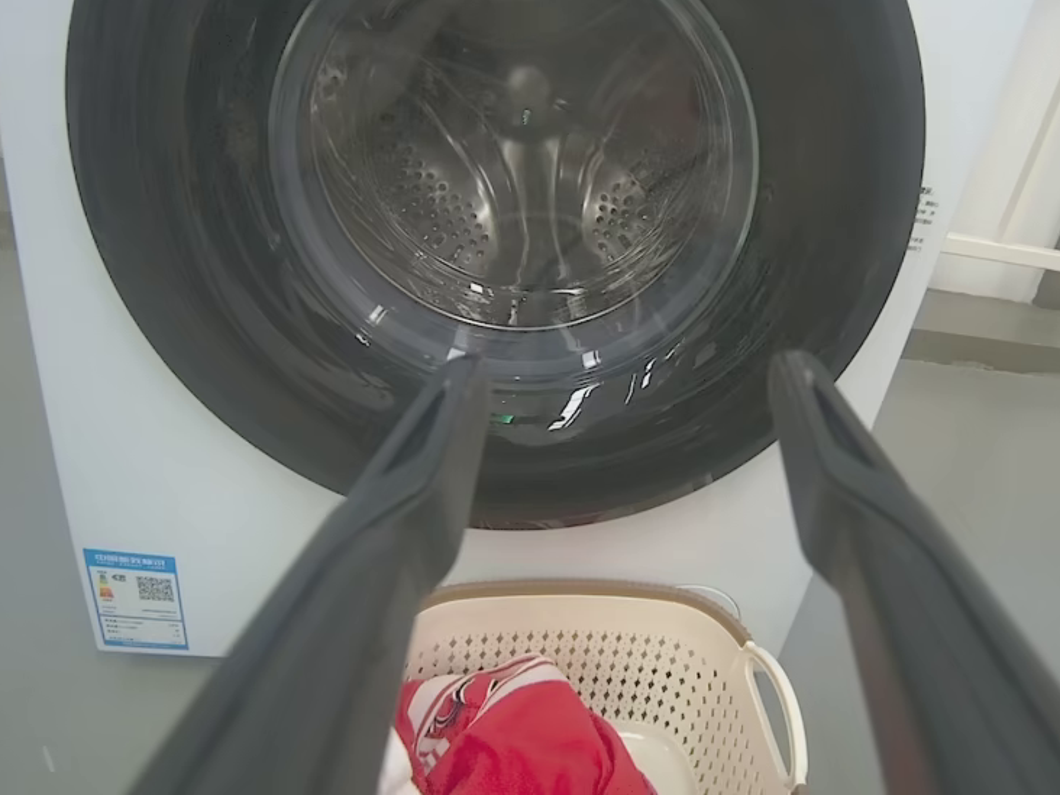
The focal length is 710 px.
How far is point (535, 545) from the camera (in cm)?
58.4
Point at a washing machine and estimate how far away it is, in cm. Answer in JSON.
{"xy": [501, 39], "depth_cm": 45.2}
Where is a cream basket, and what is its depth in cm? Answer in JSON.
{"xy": [656, 655], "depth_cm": 62.2}
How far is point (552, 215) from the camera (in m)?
0.520
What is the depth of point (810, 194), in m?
0.447
